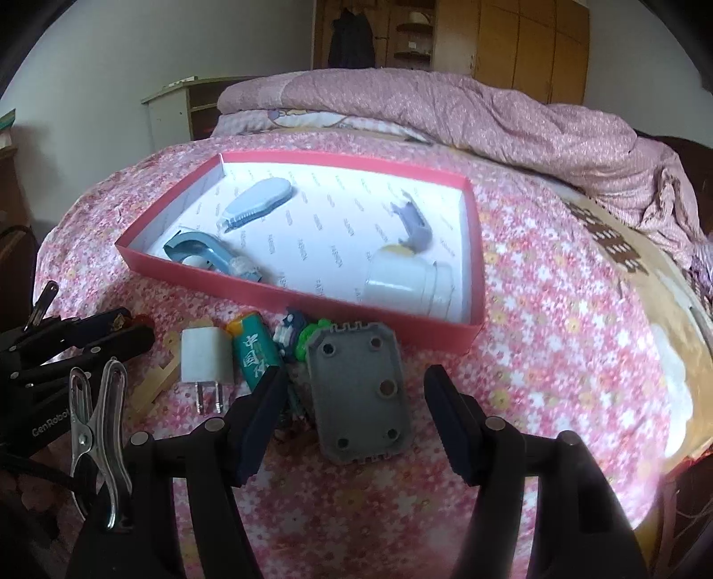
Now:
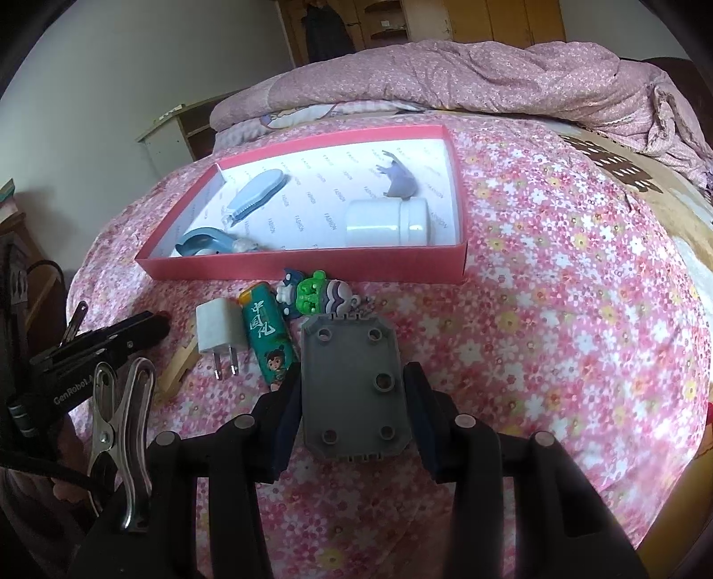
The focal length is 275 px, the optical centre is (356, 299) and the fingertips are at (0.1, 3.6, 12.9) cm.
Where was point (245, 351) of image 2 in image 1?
[231, 386]
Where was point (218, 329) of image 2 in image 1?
[206, 363]
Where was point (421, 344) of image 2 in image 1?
[419, 410]
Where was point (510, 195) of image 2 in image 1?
[517, 265]
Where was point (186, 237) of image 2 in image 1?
[178, 238]
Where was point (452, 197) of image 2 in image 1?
[463, 260]
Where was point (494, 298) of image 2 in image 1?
[491, 374]
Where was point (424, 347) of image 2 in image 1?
[422, 413]
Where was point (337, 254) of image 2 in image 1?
[347, 307]
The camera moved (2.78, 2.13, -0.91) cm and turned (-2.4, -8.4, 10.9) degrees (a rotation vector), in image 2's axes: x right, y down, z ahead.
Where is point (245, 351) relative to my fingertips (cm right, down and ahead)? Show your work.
Match in image 1: (231, 386)
Lens distortion: significant, but it mostly cancels in the depth
Without the rotation = (231, 386) rotated by (2.4, 8.4, -10.9) degrees = (294, 387)
Shift in x = 294 − 245 = 49 px
Pixels from centre = 294 − 356 = -62 px
Depth = (focal length × move right − pixels from centre × move ahead) ÷ shift = (275 × 2.78 − (-62) × (-0.91)) ÷ 49 = (764.5 − 56.42) ÷ 49 = 708.08 ÷ 49 = 14.5 cm
Right of the camera ≈ -6.3 cm
Down from the camera ≈ 2.9 cm
Offset = (right, down, depth) − fingertips = (-6.3, 2.9, 14.5) − (0.1, 3.6, 12.9) = (-6.4, -0.7, 1.6) cm
Between the fingers? no
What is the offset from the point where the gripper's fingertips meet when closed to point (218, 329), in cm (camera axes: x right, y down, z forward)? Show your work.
Match in image 1: (206, 363)
Lens distortion: significant, but it mostly cancels in the depth
Without the rotation = (206, 363) rotated by (2.4, 8.4, -10.9) degrees = (268, 369)
Shift in x = 268 − 218 = 50 px
Pixels from centre = 268 − 356 = -88 px
Depth = (focal length × move right − pixels from centre × move ahead) ÷ shift = (275 × 2.78 − (-88) × (-0.91)) ÷ 50 = (764.5 − 80.08) ÷ 50 = 684.42 ÷ 50 = 13.7 cm
Right of the camera ≈ -7.6 cm
Down from the camera ≈ 1.7 cm
Offset = (right, down, depth) − fingertips = (-7.6, 1.7, 13.7) − (0.1, 3.6, 12.9) = (-7.7, -1.9, 0.8) cm
Between the fingers? no
